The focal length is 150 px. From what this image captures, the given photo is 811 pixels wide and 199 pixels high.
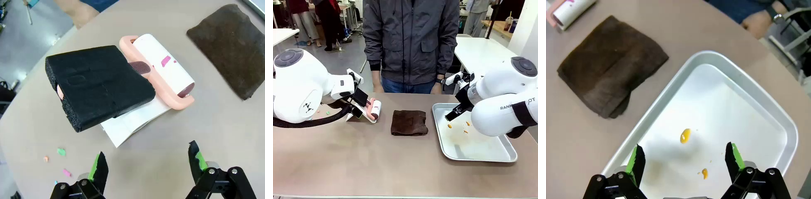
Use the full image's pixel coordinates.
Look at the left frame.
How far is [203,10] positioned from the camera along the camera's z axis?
0.26 m

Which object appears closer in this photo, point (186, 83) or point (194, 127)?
point (186, 83)

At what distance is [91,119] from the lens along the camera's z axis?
113 mm

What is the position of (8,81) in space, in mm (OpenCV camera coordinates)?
(-1281, -205, 1168)

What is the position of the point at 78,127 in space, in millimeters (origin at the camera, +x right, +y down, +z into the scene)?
(-41, 19, 109)

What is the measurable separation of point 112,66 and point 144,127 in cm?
12.6

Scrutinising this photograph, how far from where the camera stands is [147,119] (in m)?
0.17

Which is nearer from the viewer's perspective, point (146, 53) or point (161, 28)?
point (146, 53)

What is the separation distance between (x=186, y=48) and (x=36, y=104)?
1.105ft

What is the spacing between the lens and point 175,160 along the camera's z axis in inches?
8.79

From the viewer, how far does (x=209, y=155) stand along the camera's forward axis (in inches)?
8.40

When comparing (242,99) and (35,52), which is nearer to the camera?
(242,99)

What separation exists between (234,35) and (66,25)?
4.263 feet

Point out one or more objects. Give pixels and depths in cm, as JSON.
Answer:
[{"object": "black foam block", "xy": [99, 91], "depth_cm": 12.8}, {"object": "pink lint roller", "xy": [165, 66], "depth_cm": 19.4}, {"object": "white sheet", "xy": [132, 124], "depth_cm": 16.2}]

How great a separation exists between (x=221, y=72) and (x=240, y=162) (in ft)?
0.54

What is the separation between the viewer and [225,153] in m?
0.21

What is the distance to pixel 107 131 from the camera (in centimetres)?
24.0

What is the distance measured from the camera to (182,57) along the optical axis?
251 mm
